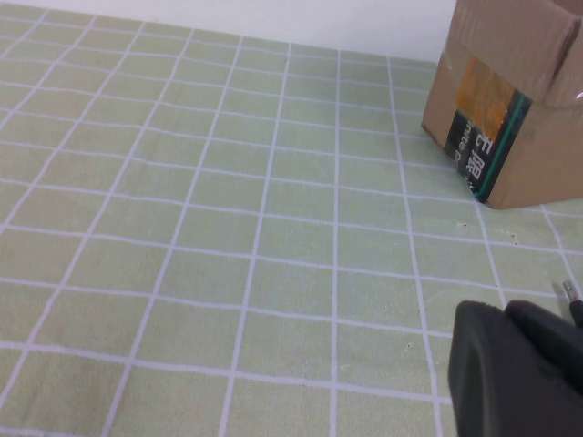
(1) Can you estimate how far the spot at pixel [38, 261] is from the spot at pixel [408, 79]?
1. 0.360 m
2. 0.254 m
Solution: 1
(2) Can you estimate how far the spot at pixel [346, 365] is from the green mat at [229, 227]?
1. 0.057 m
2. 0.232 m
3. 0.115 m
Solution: 3
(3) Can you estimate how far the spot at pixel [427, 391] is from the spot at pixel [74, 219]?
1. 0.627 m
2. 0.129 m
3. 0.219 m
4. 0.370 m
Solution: 3
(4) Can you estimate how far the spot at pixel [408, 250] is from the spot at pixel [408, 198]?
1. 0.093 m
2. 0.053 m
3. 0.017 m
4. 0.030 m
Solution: 2
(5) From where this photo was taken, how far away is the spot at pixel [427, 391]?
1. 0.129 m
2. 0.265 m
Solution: 2
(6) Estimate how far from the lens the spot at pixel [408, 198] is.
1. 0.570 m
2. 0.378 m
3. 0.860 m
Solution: 2
